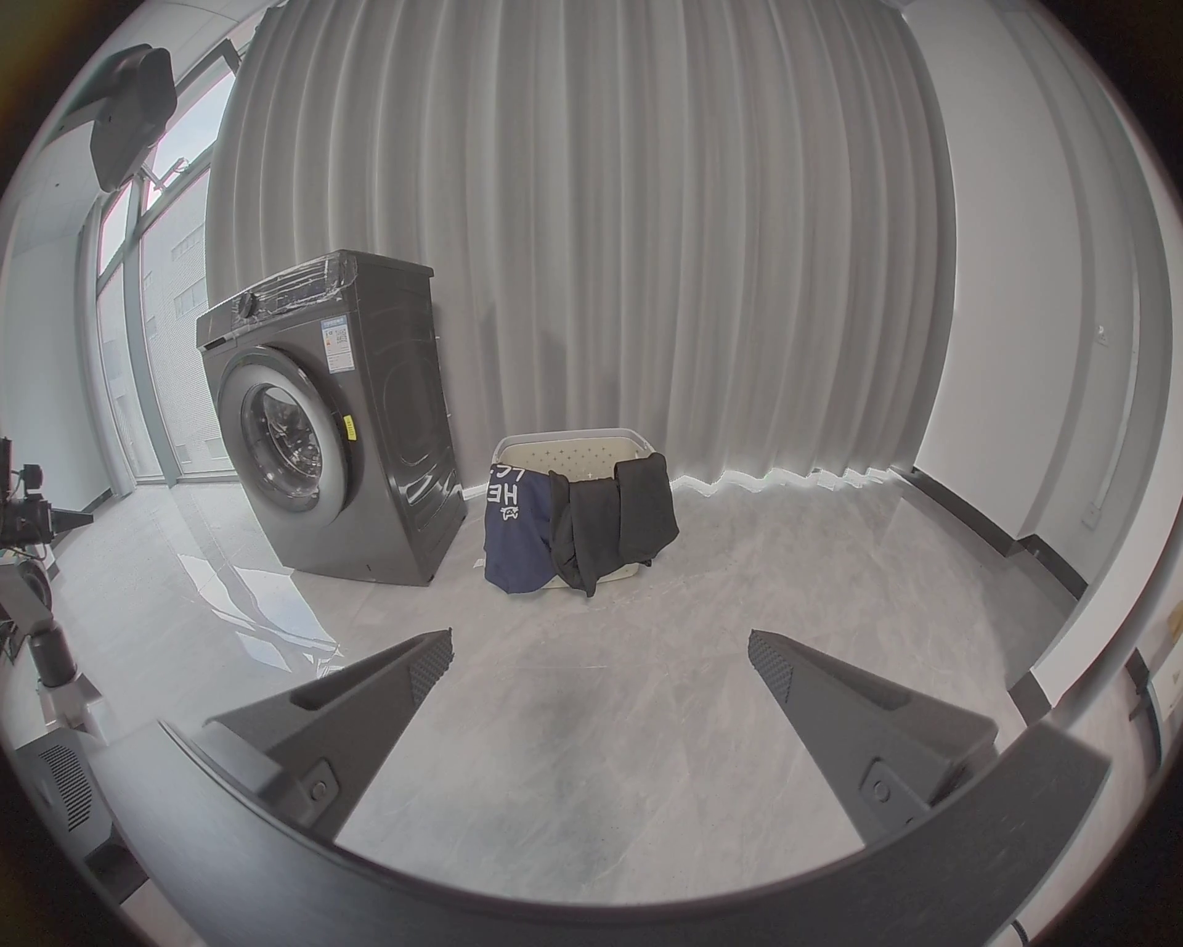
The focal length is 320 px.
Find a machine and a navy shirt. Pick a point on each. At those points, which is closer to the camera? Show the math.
Machine: at (322, 360), depth ≈ 51.6 cm
Navy shirt: at (519, 563), depth ≈ 66.3 cm
Depths: 51.6 < 66.3
Closer: machine
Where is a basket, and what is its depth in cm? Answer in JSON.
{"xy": [581, 455], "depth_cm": 92.4}
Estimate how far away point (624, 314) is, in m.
0.984
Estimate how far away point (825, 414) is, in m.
1.171
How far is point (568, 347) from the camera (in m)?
1.032
